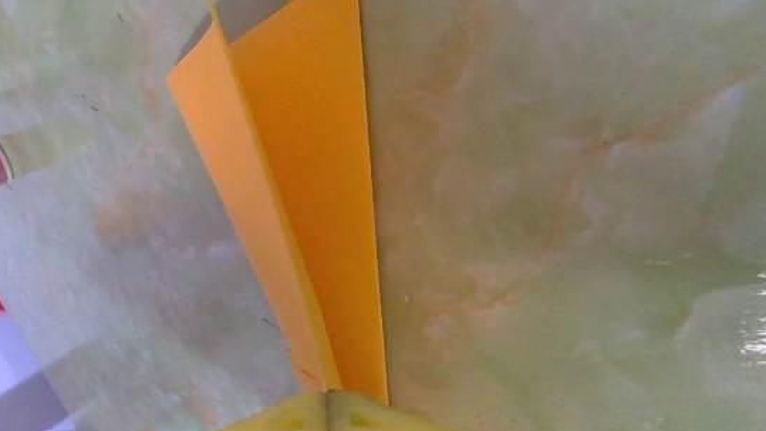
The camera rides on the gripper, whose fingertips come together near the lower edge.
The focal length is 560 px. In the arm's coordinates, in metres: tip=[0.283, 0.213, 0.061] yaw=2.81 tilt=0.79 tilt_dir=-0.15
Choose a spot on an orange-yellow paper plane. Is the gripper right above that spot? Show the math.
Orange-yellow paper plane: at (272, 101)
Going straight down, the gripper lands at: (481, 281)
Gap right in the picture: about -0.058 m
Gap up in the picture: about 0.029 m
Picture right, in the arm's axes = (cos(yaw), sin(yaw)) = (cos(2.81), sin(2.81)) = (-0.946, 0.326)
Picture up, in the arm's axes = (-sin(yaw), cos(yaw)) = (-0.326, -0.946)
Move = gap right * picture right + gap up * picture up = -0.058 * (-0.946, 0.326) + 0.029 * (-0.326, -0.946) = (0.045, -0.046) m
New position = tip + move = (0.283, 0.213) + (0.045, -0.046) = (0.328, 0.167) m
Distance to move = sqrt(0.045^2 + (-0.046)^2) = 0.064 m
Lined up (within 0.02 m)? 0.064 >= 0.02, so no
